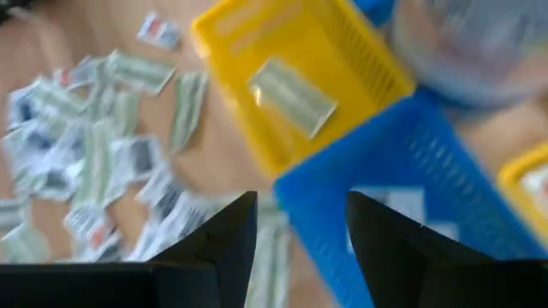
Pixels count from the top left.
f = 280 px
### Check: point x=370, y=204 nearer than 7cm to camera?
No.

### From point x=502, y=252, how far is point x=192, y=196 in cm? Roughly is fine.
About 24cm.

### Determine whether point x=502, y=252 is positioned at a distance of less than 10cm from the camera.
No.

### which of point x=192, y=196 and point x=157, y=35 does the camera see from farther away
Point x=157, y=35.

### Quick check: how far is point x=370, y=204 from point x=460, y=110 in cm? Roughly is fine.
About 13cm.

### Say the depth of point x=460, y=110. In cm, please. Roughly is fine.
About 18cm.

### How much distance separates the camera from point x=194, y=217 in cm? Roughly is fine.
About 25cm.

